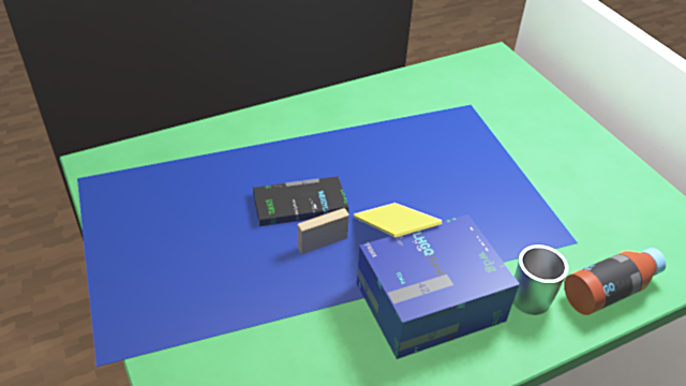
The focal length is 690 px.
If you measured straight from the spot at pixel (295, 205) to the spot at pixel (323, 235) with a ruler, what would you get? Around 7 cm
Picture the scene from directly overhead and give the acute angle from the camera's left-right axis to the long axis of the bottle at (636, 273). Around 27 deg
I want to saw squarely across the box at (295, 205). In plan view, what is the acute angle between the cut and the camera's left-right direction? Around 75 deg
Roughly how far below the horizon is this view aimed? Around 44 deg
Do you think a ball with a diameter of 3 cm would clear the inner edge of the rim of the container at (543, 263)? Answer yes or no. Yes
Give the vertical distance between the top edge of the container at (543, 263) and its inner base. Around 6 cm
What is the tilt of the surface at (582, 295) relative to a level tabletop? Around 90 deg
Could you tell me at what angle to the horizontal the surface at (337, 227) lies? Around 90 deg
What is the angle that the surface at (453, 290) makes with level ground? Around 0 deg
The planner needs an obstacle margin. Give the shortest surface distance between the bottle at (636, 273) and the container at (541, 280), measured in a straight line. Around 1 cm
